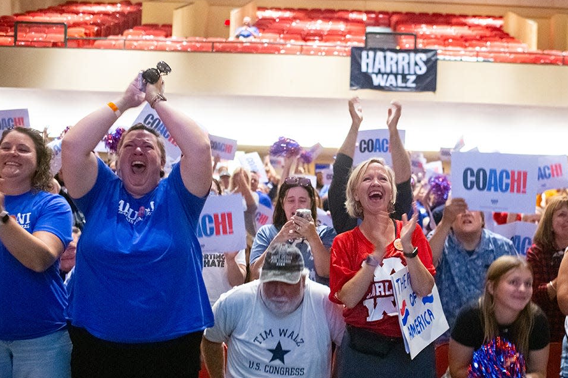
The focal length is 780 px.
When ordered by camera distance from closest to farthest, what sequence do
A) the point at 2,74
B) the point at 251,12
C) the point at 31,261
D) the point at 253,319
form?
the point at 31,261 → the point at 253,319 → the point at 2,74 → the point at 251,12

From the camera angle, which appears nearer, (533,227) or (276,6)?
(533,227)

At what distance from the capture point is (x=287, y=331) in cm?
316

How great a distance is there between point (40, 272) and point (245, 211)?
2.95m

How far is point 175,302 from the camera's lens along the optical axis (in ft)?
8.55

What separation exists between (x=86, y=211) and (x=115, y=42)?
10.2 metres

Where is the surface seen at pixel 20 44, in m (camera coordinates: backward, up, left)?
(-12.29, 2.28, 4.14)

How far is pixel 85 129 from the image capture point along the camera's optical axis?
2.63 meters

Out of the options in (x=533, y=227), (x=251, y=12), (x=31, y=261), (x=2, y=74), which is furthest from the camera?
(x=251, y=12)

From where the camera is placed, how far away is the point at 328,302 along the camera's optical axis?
3237mm

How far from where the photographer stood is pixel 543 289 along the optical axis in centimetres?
413

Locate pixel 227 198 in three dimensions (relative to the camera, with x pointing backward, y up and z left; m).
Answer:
(-4.39, -0.05, 0.31)

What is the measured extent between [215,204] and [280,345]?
1359mm

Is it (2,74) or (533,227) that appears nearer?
(533,227)

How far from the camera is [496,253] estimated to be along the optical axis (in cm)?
398

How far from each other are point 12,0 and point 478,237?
48.3ft

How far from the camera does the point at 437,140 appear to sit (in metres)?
13.3

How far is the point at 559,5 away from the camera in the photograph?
17.5m

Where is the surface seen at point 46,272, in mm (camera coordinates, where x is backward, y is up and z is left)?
(-2873, -306, 873)

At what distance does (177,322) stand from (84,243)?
413 mm

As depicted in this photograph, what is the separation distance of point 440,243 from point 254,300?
1.02 m

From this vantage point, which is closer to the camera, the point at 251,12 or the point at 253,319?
the point at 253,319

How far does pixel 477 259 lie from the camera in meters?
3.97
